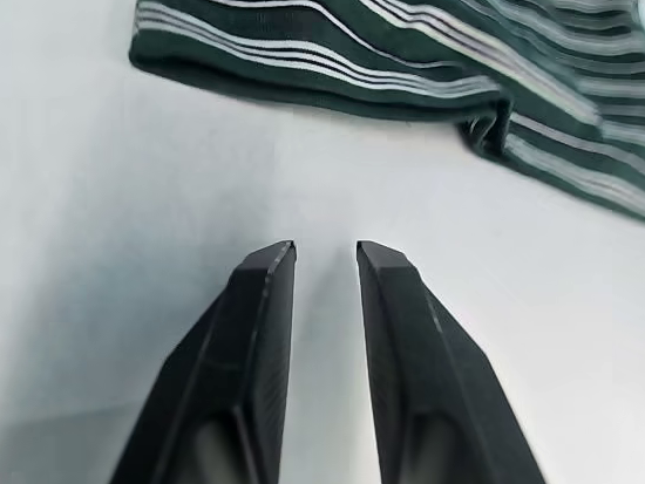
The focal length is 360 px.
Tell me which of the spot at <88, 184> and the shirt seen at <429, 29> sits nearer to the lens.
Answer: the spot at <88, 184>
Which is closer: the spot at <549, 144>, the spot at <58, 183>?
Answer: the spot at <58, 183>
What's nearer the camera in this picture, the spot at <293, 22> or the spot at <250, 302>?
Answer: the spot at <250, 302>
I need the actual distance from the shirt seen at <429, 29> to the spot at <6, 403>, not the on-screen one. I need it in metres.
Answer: approximately 0.189 m
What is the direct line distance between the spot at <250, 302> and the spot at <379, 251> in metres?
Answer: approximately 0.035 m
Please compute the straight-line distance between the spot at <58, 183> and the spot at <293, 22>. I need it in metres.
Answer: approximately 0.096 m
